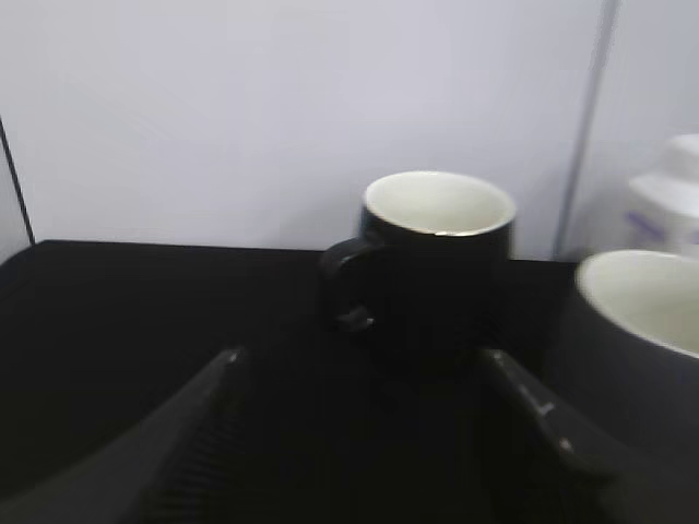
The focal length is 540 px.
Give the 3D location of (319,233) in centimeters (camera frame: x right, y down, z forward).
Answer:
(-2.5, -0.9, 45.2)

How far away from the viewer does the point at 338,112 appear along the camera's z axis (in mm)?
406

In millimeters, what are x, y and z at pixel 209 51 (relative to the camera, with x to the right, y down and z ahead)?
(-100, -137, 385)

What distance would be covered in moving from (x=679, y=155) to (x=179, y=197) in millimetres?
347

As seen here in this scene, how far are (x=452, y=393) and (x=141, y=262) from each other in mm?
251

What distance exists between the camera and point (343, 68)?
390 mm

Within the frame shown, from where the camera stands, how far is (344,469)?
244mm

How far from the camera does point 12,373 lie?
295 mm

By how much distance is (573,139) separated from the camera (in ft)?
1.346

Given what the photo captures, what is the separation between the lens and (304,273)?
396 millimetres

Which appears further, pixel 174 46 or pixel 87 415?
pixel 174 46

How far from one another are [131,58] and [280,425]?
281 mm

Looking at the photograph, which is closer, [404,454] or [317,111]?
[404,454]

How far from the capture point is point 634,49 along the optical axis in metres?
0.376

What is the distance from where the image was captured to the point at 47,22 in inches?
14.79

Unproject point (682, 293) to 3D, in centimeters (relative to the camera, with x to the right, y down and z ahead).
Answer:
(14.1, 2.1, 23.1)

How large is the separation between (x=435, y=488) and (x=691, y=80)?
0.338 metres

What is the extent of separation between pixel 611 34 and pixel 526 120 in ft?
0.250

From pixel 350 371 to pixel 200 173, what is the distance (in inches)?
8.57

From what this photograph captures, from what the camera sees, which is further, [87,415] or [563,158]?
[563,158]

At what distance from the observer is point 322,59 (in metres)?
0.387
